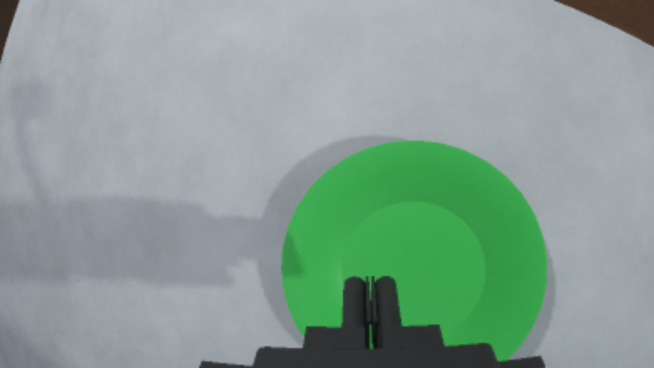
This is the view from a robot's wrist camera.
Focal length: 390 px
Tell me the distance from the viewpoint to the plate at pixel (x=420, y=240).
The plate at pixel (x=420, y=240) sits about 0.201 meters away.

Based on this photo, what's the distance between the point at (x=524, y=183) and the plate at pixel (x=420, y=240)?
That's roughly 0.064 meters.

Find the depth of the point at (x=270, y=188).
It's roughly 0.229 meters from the lens.

Estimate the distance between the camera and the point at (x=148, y=127).
Somewhere near 0.255 meters.

In three-dimensional space, how far apart are the point at (x=554, y=97) and the point at (x=270, y=188)?
0.170 meters or so.

How far is the point at (x=524, y=183) from where the picture was taken?
About 0.187 meters from the camera.

distance from camera to the point at (x=52, y=256)?
Close to 0.300 meters.

Could you check if the point at (x=343, y=37) is closer to the camera than 0.3 meters?
yep

